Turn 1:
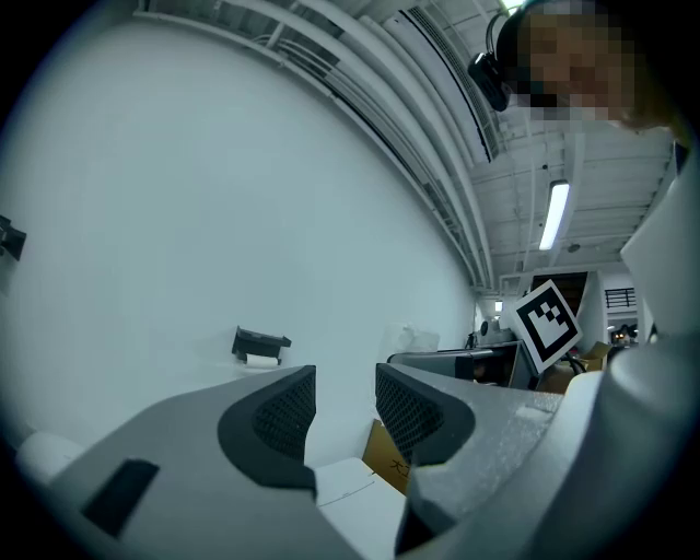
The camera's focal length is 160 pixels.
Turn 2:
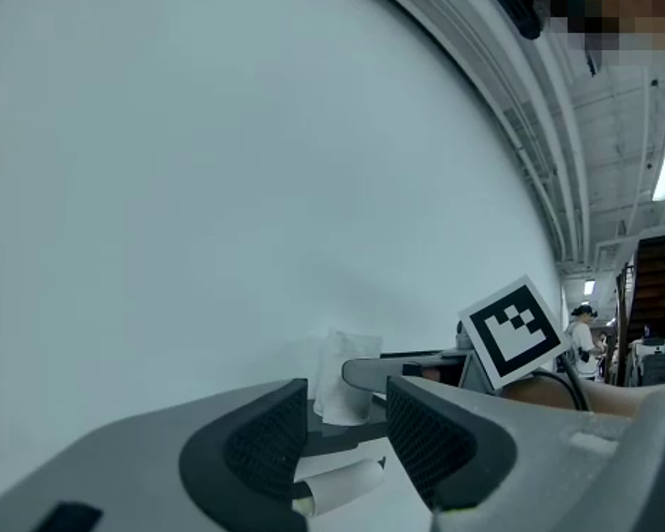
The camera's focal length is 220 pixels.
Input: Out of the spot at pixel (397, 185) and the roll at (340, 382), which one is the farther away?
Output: I think the spot at pixel (397, 185).
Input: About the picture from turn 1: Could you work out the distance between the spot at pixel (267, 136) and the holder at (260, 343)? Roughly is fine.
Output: ~36 in
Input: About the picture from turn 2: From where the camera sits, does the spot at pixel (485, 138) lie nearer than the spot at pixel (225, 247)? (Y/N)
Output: N
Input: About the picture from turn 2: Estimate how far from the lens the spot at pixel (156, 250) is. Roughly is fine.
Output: Roughly 8 in from the viewpoint.
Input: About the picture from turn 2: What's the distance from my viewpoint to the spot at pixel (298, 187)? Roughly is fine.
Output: Maybe 12 in.
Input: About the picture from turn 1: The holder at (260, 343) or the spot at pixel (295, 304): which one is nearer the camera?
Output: Pretty sure it's the holder at (260, 343).
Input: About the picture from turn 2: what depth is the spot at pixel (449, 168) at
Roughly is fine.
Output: 23 in from the camera.
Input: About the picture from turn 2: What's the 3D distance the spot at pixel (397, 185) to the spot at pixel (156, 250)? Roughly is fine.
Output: I get 16 in.
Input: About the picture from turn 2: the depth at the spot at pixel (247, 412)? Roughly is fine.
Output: Looks like 3 in.
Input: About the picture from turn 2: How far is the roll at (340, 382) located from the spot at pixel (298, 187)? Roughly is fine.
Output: Somewhere around 10 in.
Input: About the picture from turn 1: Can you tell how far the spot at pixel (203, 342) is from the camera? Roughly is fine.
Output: The depth is 16 in.
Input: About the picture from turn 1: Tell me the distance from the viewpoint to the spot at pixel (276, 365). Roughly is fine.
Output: 19 in, roughly.
